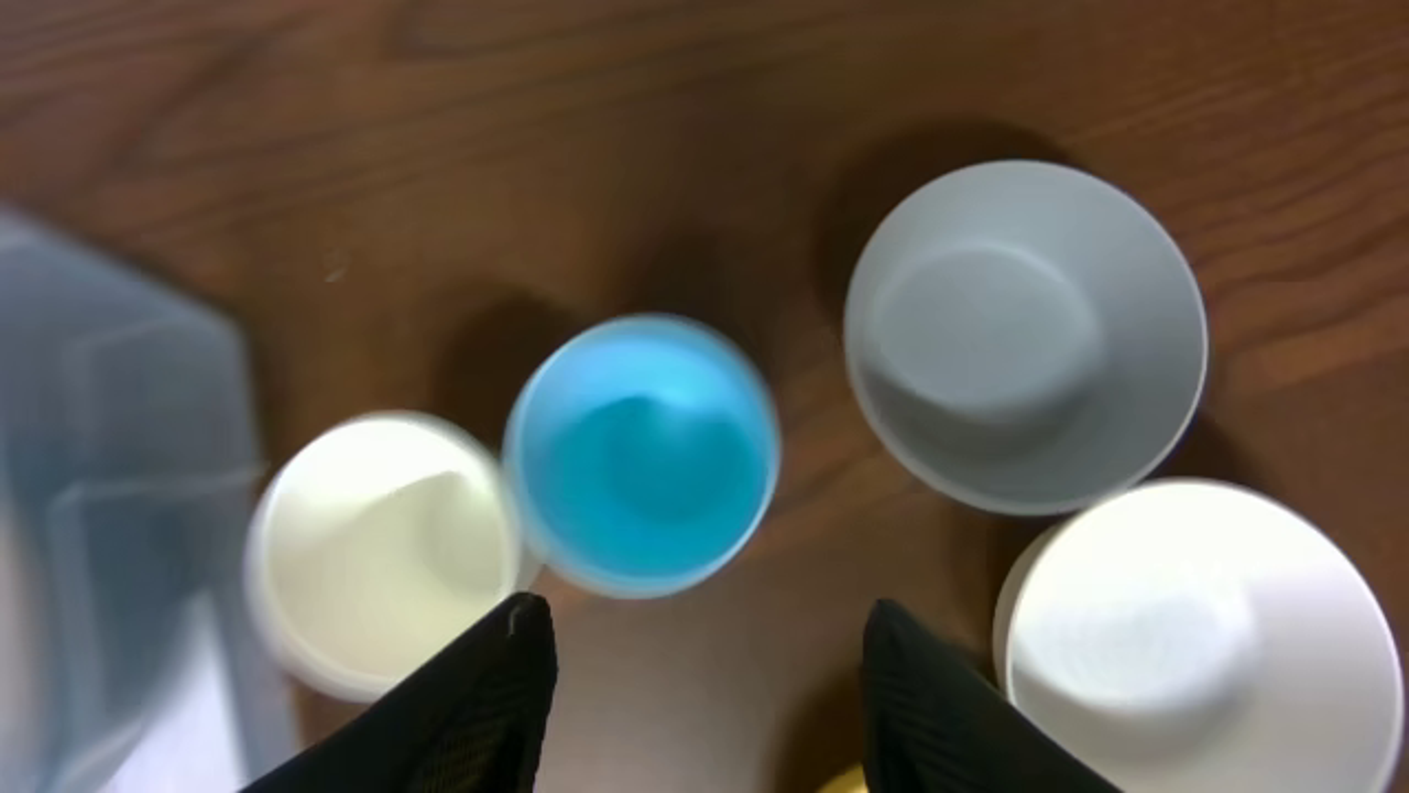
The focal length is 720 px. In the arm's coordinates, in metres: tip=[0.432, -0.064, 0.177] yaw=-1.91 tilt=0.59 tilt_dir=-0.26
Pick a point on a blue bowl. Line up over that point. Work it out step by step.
Blue bowl: pixel (643, 448)
Where the gripper would land: (719, 581)
Offset right in the picture: about -0.031 m
Offset up in the picture: about 0.043 m
Picture right, in the arm's axes = (cos(yaw), sin(yaw)) = (cos(-1.91), sin(-1.91)) = (-0.333, -0.943)
Picture up, in the arm's axes = (-sin(yaw), cos(yaw)) = (0.943, -0.333)
Move = offset right * picture right + offset up * picture up = -0.031 * (-0.333, -0.943) + 0.043 * (0.943, -0.333) = (0.051, 0.015) m
Target = tip + move = (0.432, -0.064) + (0.051, 0.015) = (0.483, -0.049) m
Distance to move = sqrt(0.051^2 + 0.015^2) = 0.053 m
Already lined up (within 0.02 m)? 0.053 >= 0.02, so no
